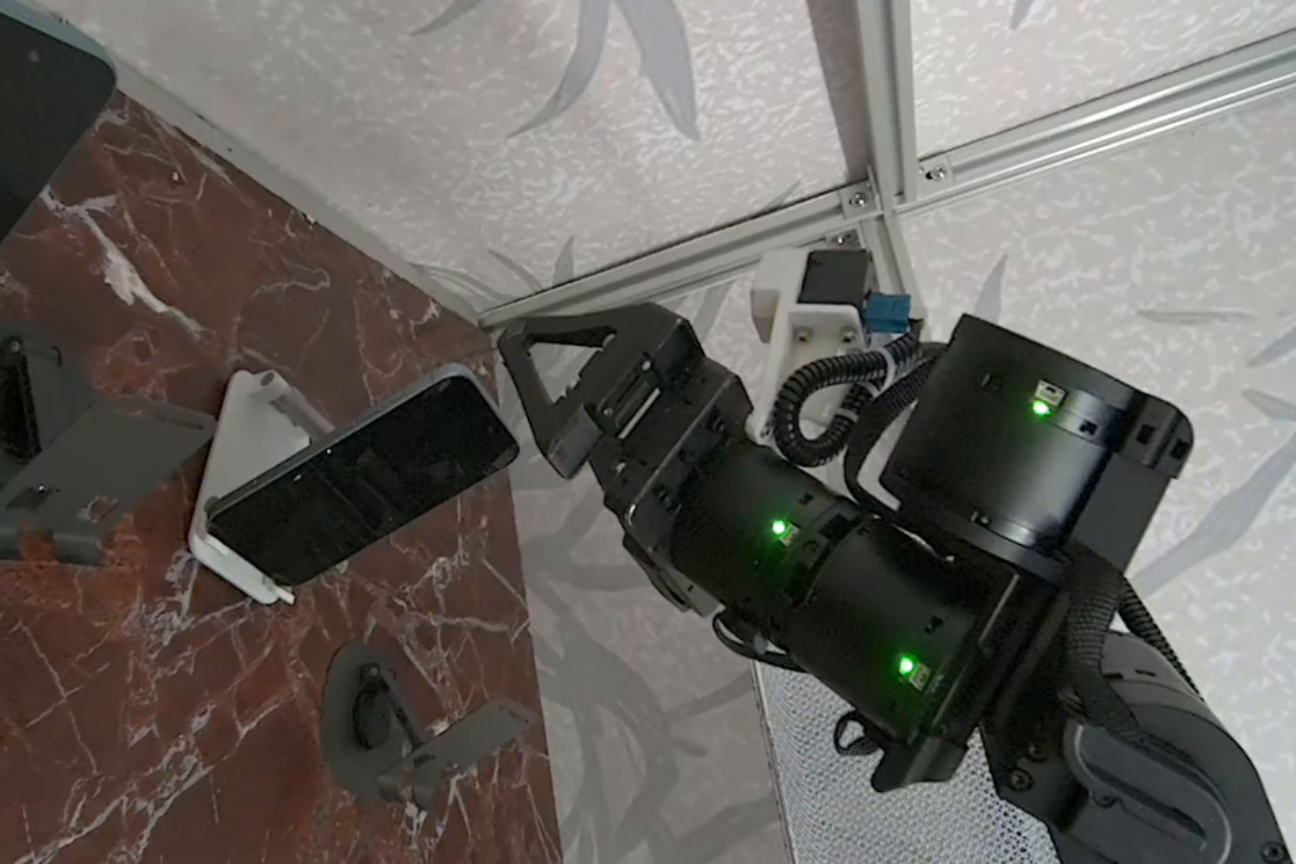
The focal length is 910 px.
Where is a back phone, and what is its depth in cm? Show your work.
Pixel: (428, 445)
Opposite edges: (240, 554), (493, 407)
Apparent size = sqrt((493 - 240)^2 + (554 - 407)^2) = 293 px
Physical size ≈ 14.5 cm
Distance from the camera = focal length * physical size / apparent size = 910 * 14.5 / 293 = 45.0 cm
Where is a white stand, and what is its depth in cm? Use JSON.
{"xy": [265, 427], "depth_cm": 51.0}
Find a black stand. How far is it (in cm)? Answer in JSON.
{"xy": [48, 456], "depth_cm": 33.0}
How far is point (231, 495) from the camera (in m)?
0.437
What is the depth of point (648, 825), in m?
0.790
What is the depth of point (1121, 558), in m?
0.268
